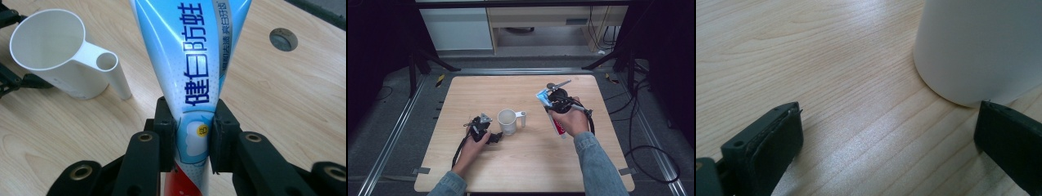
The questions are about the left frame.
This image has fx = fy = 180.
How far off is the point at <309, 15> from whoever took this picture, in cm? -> 32.2 cm.
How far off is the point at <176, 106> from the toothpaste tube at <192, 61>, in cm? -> 2.1 cm.
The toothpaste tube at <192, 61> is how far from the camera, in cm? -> 7.6 cm.
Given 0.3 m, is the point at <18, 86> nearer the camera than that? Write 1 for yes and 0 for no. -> 1
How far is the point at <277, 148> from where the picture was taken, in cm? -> 24.4 cm.
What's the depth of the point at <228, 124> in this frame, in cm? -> 7.4 cm.
